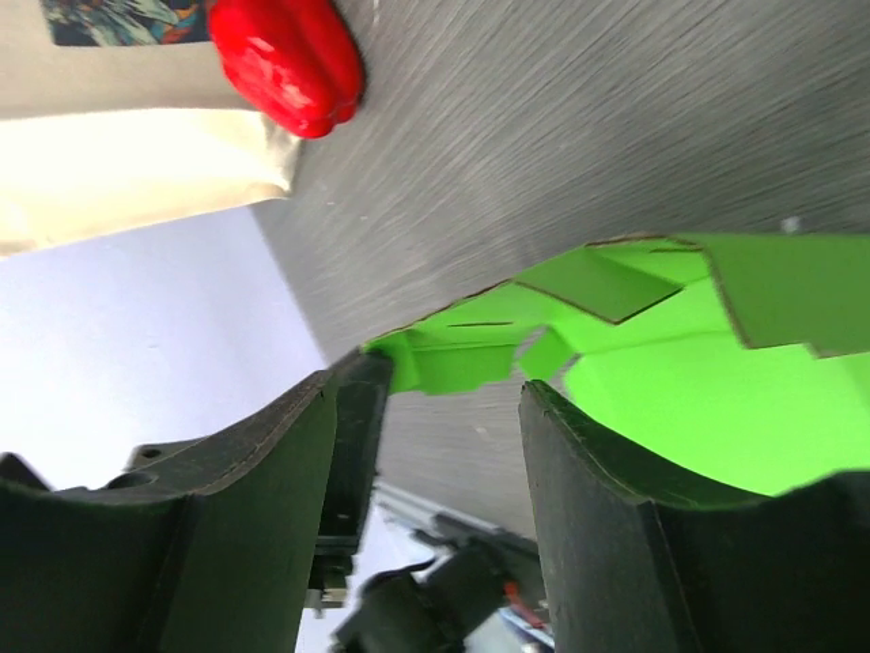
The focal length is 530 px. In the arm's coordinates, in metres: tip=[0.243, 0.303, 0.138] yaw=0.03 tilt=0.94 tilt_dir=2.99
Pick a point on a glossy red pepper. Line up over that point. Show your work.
Glossy red pepper: pixel (288, 53)
Going straight down, the gripper lands at: (684, 249)
Offset right in the picture ≈ -0.230 m
Offset up in the picture ≈ 0.028 m
Picture right, in the arm's axes = (cos(yaw), sin(yaw)) = (cos(0.03), sin(0.03)) = (1.000, 0.030)
Picture up, in the arm's axes = (-sin(yaw), cos(yaw)) = (-0.030, 1.000)
Move = offset right × picture right + offset up × picture up = -0.230 × (1.000, 0.030) + 0.028 × (-0.030, 1.000) = (-0.231, 0.021) m
Goal = tip + move = (0.243, 0.303) + (-0.231, 0.021) = (0.012, 0.324) m
Length of the move = √((-0.231)² + 0.021²) = 0.232 m
Lined up before the move (within 0.02 m)? 0.232 ≥ 0.02, so no
